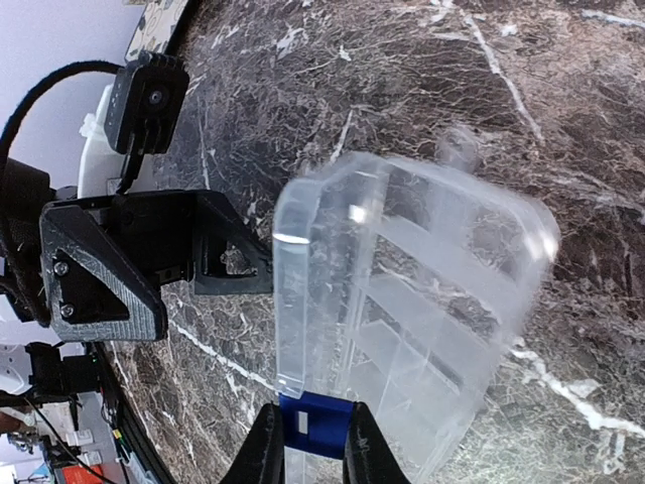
The actual distance between the organizer seen at column 413, row 313 and the blue clasp seen at column 317, row 424 is close to 8.7cm.
The real-world distance between the surface at column 199, row 325 and the surface at column 104, row 360 is approximately 32.2cm.
The additional distance from the camera to the organizer seen at column 413, row 313, beyond the blue clasp seen at column 317, row 424, is 7.1cm.
From the lens, the surface at column 469, row 327 is about 13.9cm away.
Measured in 3D, the distance from the surface at column 238, row 427 to the surface at column 287, row 234 is 15.9cm.
Relative to the camera, the surface at column 238, row 427 sits at a depth of 24.1cm.
The surface at column 199, row 325 is more remote from the camera than the surface at column 287, row 234 by 6.9cm.
The surface at column 104, row 360 has a depth from the camera of 46.1cm.
